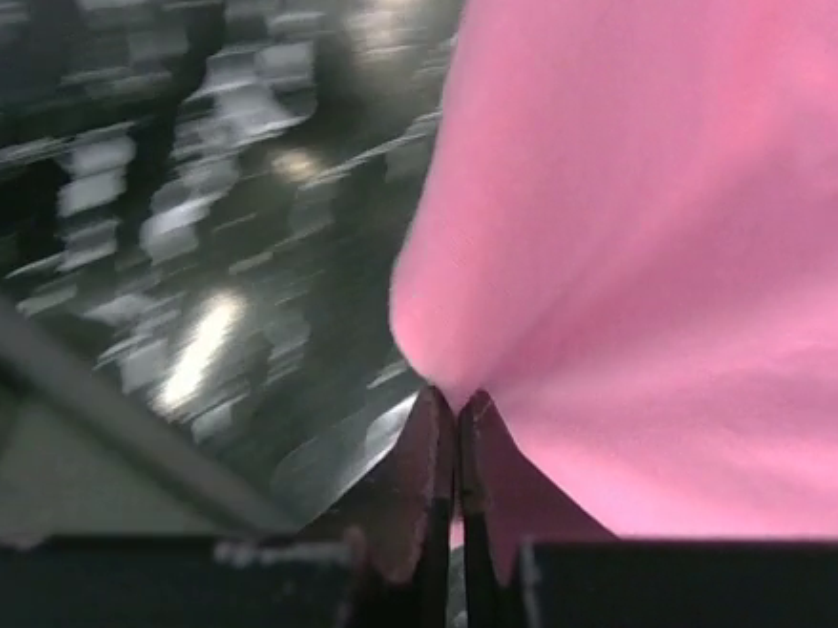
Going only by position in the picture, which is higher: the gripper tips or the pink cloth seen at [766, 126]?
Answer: the pink cloth seen at [766, 126]
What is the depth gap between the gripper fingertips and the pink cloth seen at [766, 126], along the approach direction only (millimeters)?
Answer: about 74 mm
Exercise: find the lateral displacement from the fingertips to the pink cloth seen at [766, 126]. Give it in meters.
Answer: right by 0.078 m
